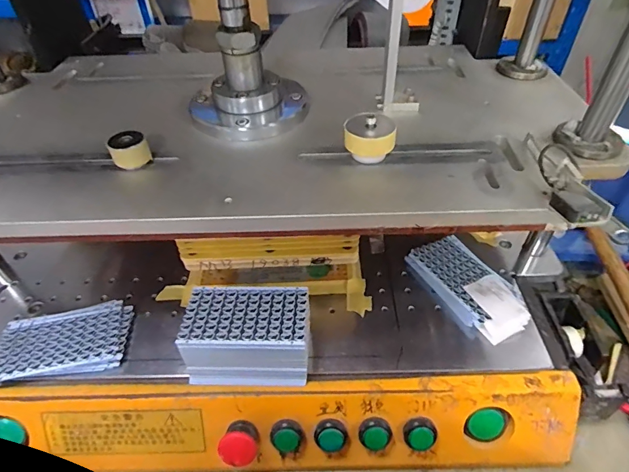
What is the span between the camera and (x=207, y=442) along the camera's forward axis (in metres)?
0.402

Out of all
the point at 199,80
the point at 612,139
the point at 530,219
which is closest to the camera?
the point at 530,219

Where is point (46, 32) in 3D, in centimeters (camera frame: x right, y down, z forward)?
(-48.2, -36.7, 73.4)

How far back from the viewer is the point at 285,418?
0.394 metres

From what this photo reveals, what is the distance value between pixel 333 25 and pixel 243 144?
45.6cm

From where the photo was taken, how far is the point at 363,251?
1.685 feet

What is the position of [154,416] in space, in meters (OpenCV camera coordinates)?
(-0.156, 0.176, 0.397)

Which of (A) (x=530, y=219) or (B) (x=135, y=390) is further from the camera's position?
(B) (x=135, y=390)

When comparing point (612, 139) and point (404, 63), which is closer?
point (612, 139)

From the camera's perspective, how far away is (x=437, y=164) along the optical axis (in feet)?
1.265

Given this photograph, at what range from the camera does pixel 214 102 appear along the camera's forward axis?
0.458 meters

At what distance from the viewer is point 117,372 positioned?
416 mm

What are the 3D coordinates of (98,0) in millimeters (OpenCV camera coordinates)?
(-851, -930, 1610)

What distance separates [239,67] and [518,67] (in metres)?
0.360

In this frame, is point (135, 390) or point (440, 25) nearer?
point (135, 390)

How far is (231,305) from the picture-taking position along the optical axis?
389mm

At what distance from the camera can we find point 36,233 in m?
0.356

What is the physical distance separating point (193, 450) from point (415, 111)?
1.410 ft

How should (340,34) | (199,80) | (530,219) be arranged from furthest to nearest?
(340,34) → (199,80) → (530,219)

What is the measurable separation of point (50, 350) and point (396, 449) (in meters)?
0.366

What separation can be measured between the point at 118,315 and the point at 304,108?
31.2 cm

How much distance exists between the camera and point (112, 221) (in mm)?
348
